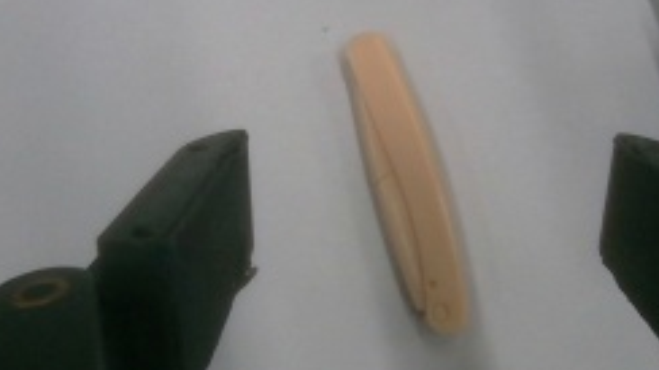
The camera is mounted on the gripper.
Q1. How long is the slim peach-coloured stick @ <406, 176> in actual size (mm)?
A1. About 81 mm.

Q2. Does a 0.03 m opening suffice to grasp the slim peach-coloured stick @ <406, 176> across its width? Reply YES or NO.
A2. YES

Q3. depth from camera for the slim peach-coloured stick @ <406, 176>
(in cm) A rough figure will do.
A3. It's 15 cm away.

